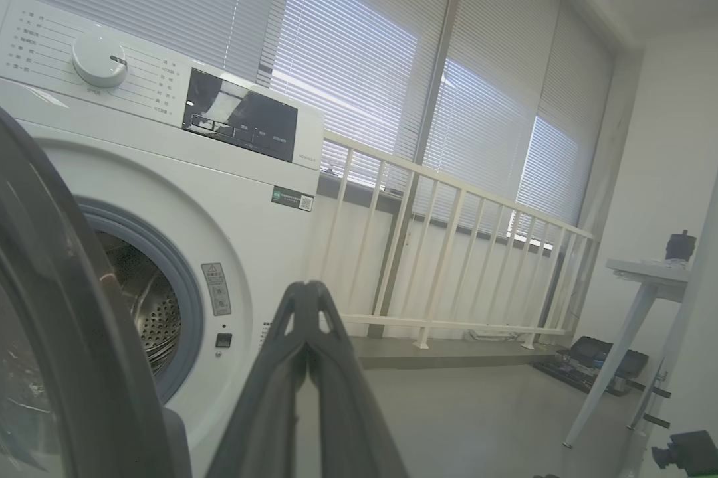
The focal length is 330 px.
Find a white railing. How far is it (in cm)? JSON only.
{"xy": [503, 309], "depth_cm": 188.9}
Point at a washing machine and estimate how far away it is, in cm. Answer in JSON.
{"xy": [181, 148], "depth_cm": 41.2}
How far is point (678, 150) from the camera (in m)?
1.84
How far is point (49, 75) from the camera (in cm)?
34.4
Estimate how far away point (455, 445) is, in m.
1.05
